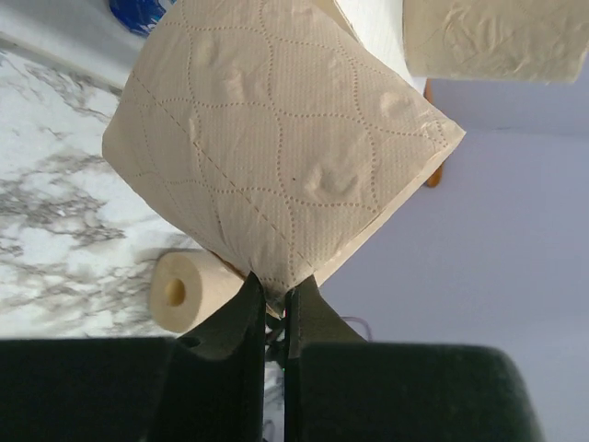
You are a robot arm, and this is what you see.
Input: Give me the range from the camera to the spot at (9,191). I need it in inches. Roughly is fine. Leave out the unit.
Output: 14
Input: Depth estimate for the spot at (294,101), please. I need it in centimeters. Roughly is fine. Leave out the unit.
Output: 12
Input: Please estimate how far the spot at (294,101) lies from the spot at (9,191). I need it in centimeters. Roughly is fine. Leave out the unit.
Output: 38
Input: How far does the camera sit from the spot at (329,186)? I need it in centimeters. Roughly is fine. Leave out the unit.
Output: 12
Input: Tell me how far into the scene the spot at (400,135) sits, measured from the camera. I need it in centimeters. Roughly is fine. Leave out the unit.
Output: 12
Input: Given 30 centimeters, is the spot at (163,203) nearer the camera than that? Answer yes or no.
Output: Yes.
